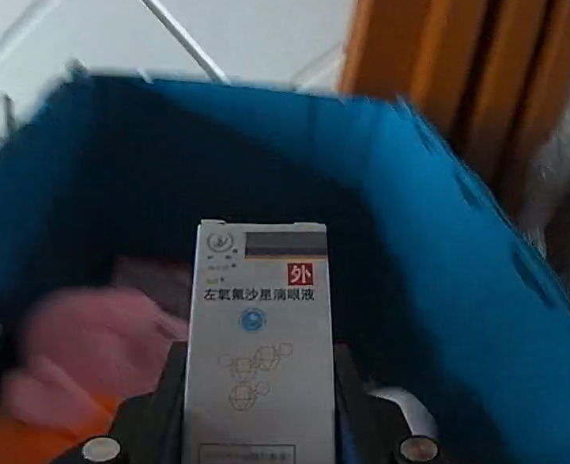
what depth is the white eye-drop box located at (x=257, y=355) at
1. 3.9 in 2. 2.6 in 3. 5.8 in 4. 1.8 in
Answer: 1. 3.9 in
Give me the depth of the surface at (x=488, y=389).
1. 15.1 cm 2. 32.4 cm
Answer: 2. 32.4 cm
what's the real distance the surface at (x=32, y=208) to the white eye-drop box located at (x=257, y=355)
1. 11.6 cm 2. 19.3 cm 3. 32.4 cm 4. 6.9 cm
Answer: 3. 32.4 cm
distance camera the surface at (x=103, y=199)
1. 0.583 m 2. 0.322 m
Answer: 1. 0.583 m
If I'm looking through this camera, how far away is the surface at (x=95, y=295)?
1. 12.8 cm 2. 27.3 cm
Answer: 2. 27.3 cm
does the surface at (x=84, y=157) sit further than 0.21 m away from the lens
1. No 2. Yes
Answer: 2. Yes
